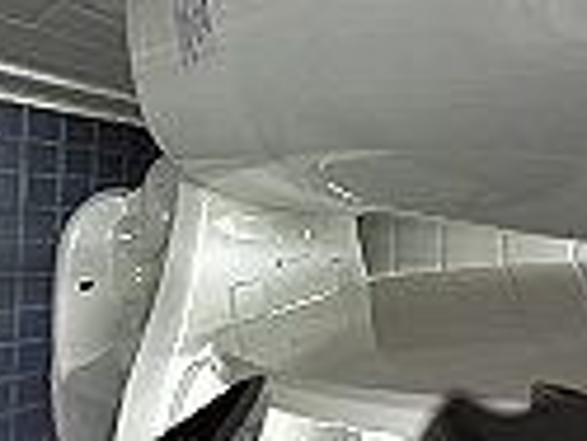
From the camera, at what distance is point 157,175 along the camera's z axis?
60.1 centimetres

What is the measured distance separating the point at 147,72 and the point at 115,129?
47.1cm

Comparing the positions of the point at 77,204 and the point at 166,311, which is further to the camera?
the point at 77,204

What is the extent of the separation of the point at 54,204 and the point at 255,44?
0.561 m

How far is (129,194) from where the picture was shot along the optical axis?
2.360 feet

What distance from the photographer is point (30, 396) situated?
0.645 metres

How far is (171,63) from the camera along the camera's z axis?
0.968 feet

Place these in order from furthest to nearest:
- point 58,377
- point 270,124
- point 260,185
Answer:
1. point 58,377
2. point 260,185
3. point 270,124

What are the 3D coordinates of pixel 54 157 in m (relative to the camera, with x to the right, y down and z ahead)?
(-0.371, -0.098, 0.673)

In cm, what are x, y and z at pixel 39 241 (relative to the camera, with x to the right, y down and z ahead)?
(-38.5, 3.3, 65.7)

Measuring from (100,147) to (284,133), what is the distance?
55.5cm

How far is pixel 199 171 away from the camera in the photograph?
0.361 meters

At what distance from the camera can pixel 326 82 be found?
0.739 feet

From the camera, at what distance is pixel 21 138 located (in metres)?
0.643

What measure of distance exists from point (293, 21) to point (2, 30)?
0.420 meters

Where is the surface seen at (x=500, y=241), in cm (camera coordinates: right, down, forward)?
(27.4, 2.8, 54.4)

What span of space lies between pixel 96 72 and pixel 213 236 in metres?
0.347

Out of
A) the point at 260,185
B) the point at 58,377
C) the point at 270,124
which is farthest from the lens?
the point at 58,377

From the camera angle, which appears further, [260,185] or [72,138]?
[72,138]

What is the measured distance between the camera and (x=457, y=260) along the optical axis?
579 mm

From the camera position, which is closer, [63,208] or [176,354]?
[176,354]

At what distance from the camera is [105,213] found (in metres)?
0.697

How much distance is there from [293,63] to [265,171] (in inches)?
4.32
